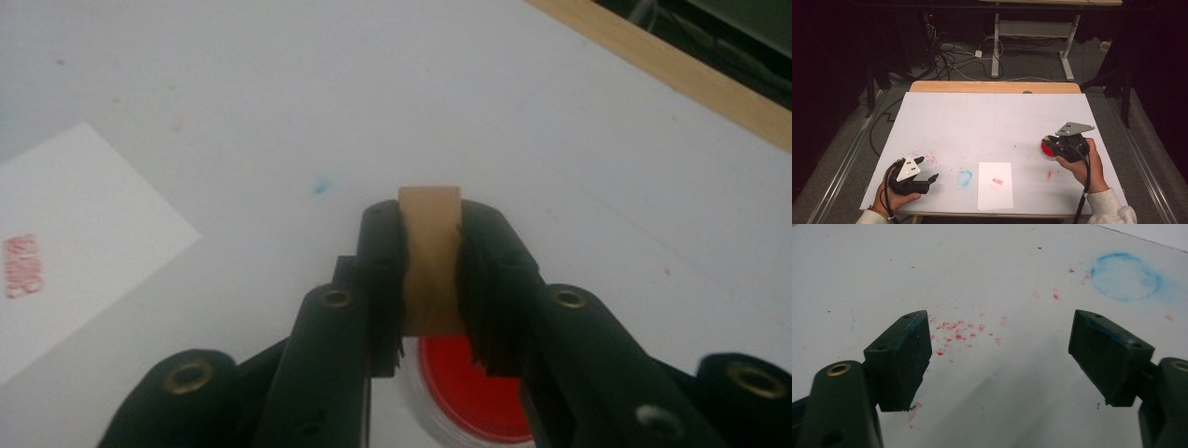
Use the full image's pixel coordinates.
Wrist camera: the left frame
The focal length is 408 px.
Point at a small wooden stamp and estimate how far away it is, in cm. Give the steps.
Pixel: (426, 262)
Endpoints: (430, 187), (434, 333)
Apparent span = sqrt((434 - 430)^2 + (333 - 187)^2) = 146 px
Physical span ≈ 3.5 cm
Depth = focal length * physical span / apparent span = 408 * 3.5 / 146 = 9.8 cm
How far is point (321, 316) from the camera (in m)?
0.067
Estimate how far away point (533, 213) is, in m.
0.243
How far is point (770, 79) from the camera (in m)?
1.415
